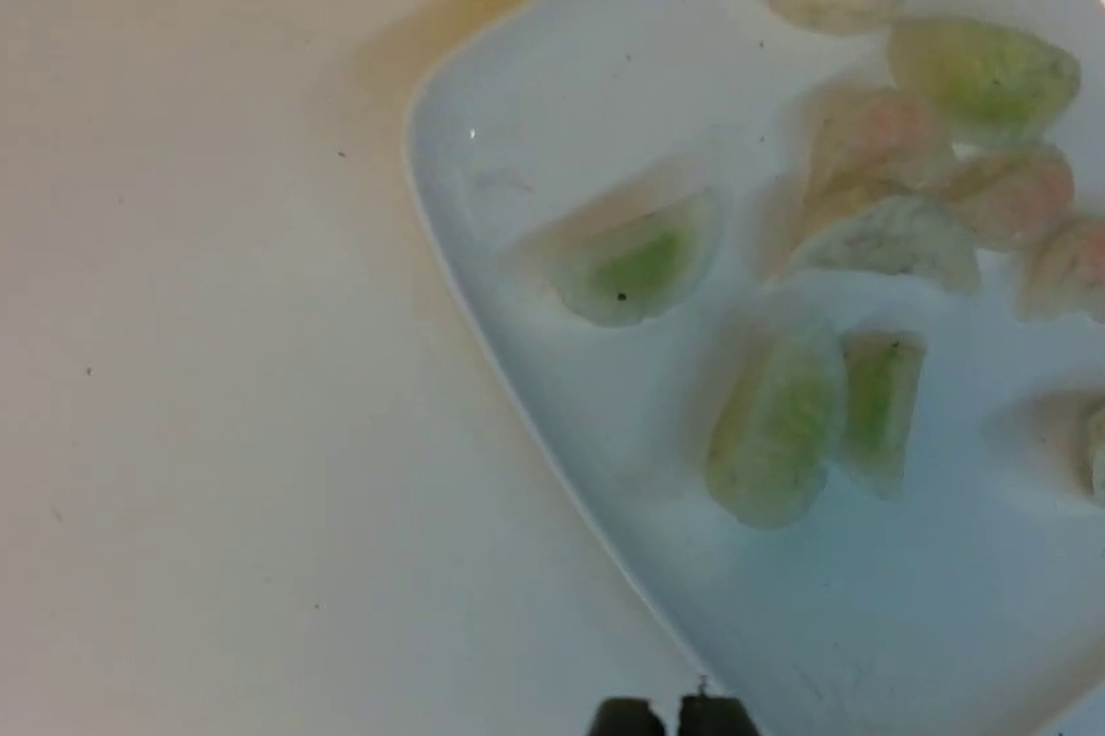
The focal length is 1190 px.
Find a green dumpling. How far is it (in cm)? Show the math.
Position in the image: (998, 78)
Opposite edges: (890, 62), (1069, 104)
Apparent span = √((1069 − 890)² + (104 − 62)²) = 184 px
True span ≈ 5.2 cm
Distance = focal length × true span ÷ apparent span = 1190 × 5.2 ÷ 184 = 33.6 cm
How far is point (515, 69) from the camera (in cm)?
31.6
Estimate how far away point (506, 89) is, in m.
0.32
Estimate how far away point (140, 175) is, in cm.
29.7
